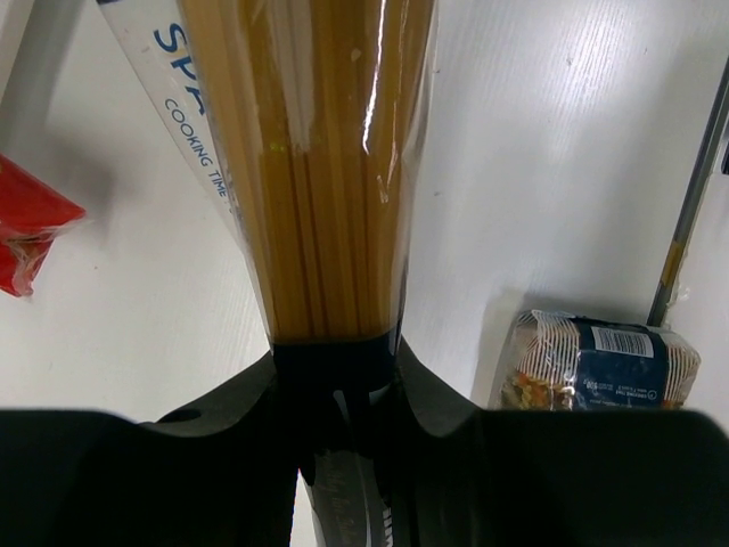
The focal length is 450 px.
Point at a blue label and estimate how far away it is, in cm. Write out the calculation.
Pixel: (623, 358)
Edge pixels: (578, 363), (667, 362)
Size in the image = √((667 - 578)² + (363 - 362)²) = 89 px
Real size ≈ 6.3 cm
Distance from the camera = focal length · real size / size in the image = 450 · 6.3 / 89 = 31.9 cm
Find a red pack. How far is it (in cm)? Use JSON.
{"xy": [34, 211], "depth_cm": 26.3}
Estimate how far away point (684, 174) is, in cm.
35.2
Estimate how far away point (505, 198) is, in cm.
35.4
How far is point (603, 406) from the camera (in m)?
0.311
